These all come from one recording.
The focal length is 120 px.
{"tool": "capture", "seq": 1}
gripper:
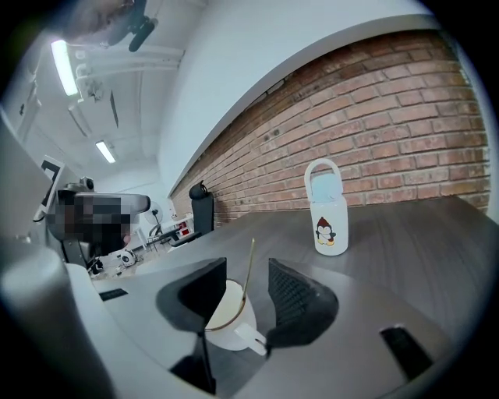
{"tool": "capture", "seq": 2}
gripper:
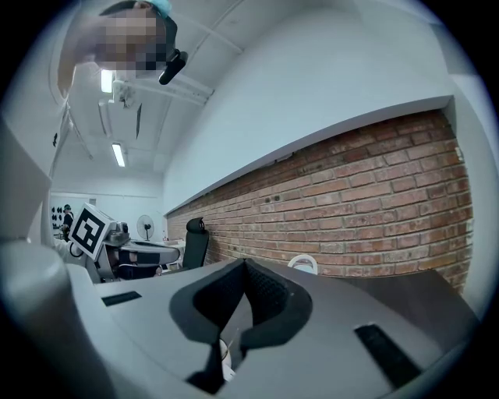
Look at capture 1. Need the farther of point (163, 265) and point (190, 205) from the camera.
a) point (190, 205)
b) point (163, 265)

a

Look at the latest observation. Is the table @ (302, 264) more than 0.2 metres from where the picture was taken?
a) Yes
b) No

a

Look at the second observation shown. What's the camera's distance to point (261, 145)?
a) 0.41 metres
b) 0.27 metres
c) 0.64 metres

c

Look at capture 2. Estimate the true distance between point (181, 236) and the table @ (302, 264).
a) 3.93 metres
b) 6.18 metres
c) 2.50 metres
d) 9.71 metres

c

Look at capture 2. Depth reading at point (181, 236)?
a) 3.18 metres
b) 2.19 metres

b

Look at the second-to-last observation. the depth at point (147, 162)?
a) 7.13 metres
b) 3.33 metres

b

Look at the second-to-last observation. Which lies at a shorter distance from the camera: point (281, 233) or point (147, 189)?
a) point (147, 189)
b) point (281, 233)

b

